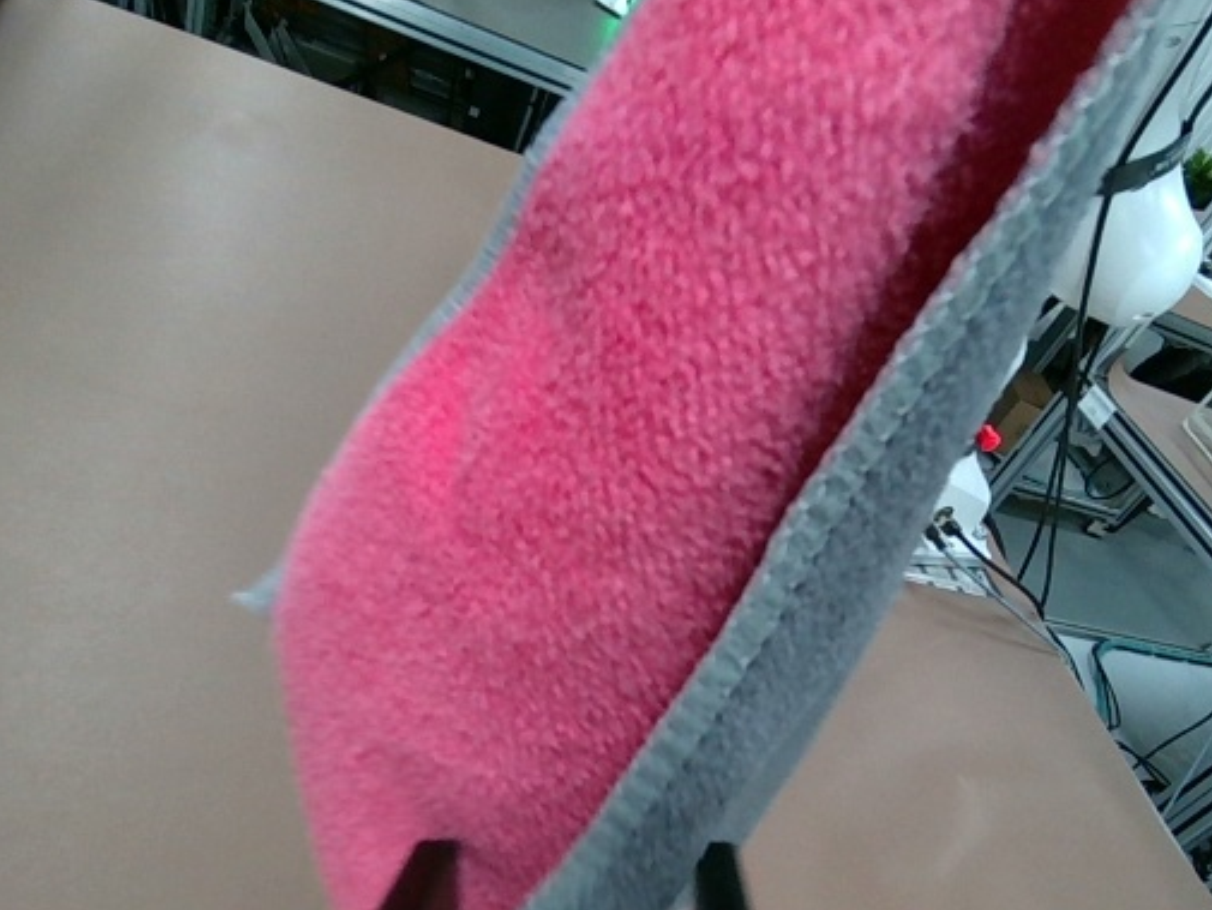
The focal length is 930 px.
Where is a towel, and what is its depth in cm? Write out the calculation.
Position in the image: (596, 558)
Edge pixels: (437, 314), (895, 586)
Size in pixels = √((895 - 437)² + (586 - 314)²) = 533 px
Physical size ≈ 8.0 cm
Distance = focal length · physical size / size in pixels = 930 · 8.0 / 533 = 14.0 cm
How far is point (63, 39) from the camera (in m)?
1.103
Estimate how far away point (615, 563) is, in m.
0.128
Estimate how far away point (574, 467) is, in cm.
12.9
